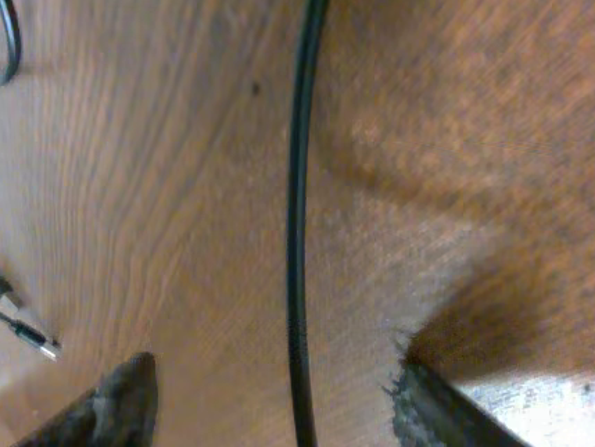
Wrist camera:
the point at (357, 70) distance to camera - 2.8 inches
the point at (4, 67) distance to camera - 5.5 inches
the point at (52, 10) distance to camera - 4.4 inches
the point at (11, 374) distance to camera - 17.2 inches
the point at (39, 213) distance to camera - 7.3 inches
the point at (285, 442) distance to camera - 5.9 inches
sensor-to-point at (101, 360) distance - 9.0 inches
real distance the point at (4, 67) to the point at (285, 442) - 6.0 inches
